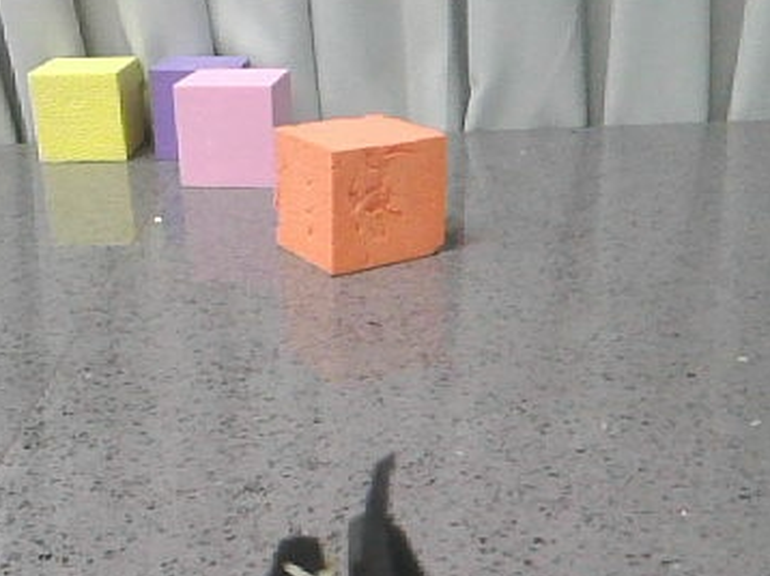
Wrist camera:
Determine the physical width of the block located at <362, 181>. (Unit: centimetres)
8.2
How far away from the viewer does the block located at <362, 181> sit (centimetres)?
48.3
